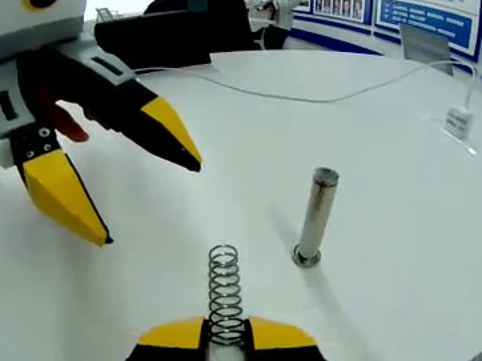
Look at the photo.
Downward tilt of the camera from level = 36°
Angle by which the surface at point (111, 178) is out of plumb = 90°
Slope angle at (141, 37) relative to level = 81°
